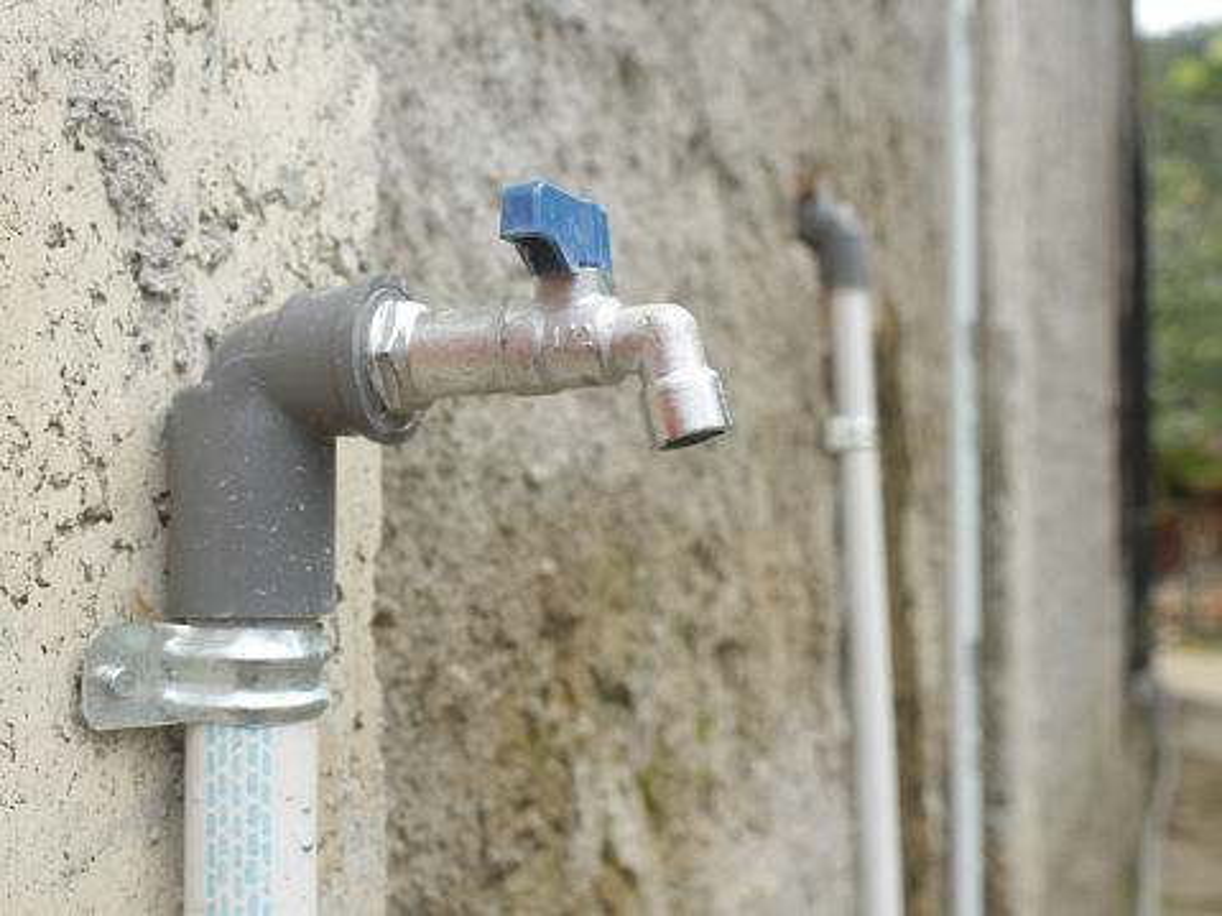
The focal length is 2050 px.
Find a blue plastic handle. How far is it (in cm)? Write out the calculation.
Pixel: (554, 230)
Endpoints: (503, 202), (611, 266)
Apparent span = √((611 − 503)² + (266 − 202)²) = 126 px
True span ≈ 2.3 cm
Depth = focal length × true span ÷ apparent span = 2050 × 2.3 ÷ 126 = 37.4 cm
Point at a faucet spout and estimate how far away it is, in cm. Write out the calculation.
Pixel: (552, 355)
Endpoints: (368, 340), (715, 373)
Apparent span = √((715 − 368)² + (373 − 340)²) = 349 px
True span ≈ 6.5 cm
Depth = focal length × true span ÷ apparent span = 2050 × 6.5 ÷ 349 = 38.2 cm
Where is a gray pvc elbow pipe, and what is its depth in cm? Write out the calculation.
Pixel: (271, 458)
Endpoints: (215, 618), (330, 289)
Apparent span = √((330 − 215)² + (618 − 289)²) = 349 px
True span ≈ 6.5 cm
Depth = focal length × true span ÷ apparent span = 2050 × 6.5 ÷ 349 = 38.2 cm
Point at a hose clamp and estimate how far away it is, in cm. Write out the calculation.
Pixel: (205, 674)
Endpoints: (82, 679), (320, 672)
Apparent span = √((320 − 82)² + (679 − 672)²) = 238 px
True span ≈ 4.4 cm
Depth = focal length × true span ÷ apparent span = 2050 × 4.4 ÷ 238 = 37.9 cm
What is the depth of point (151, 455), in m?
0.387
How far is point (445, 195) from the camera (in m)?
0.515
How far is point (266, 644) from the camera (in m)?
0.379
